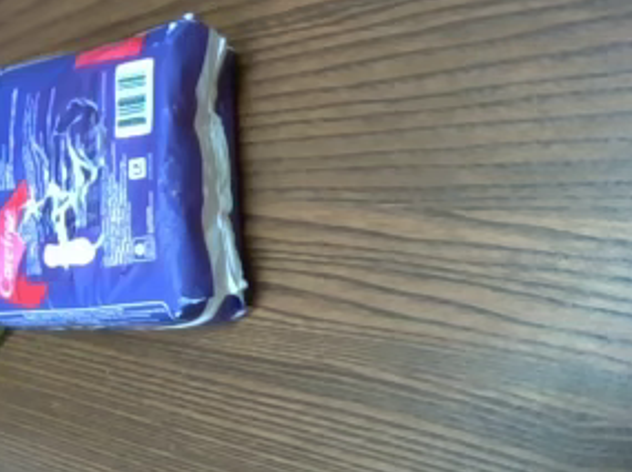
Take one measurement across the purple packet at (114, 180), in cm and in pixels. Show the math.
True size ≈ 12.2 cm
Edges: (114, 45), (114, 326)
Size in pixels = 326 − 45 = 281 px
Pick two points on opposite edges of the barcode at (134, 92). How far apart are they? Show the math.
True size ≈ 3.3 cm
Edges: (134, 60), (134, 136)
Size in pixels = 136 − 60 = 76 px
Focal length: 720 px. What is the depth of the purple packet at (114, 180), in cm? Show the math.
Depth = focal length × true size / size in pixels = 720 × 12.2 / 281 = 31.3 cm
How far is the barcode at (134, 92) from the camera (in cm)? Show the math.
Depth = focal length × true size / size in pixels = 720 × 3.3 / 76 = 31.3 cm
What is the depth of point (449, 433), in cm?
29.1
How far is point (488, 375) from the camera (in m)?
0.285
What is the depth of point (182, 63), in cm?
30.1
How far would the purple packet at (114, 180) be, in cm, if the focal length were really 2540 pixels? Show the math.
Depth = focal length × true size / size in pixels = 2540 × 12.2 / 281 = 110.3 cm
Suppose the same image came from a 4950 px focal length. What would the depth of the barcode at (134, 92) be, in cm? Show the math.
Depth = focal length × true size / size in pixels = 4950 × 3.3 / 76 = 214.9 cm
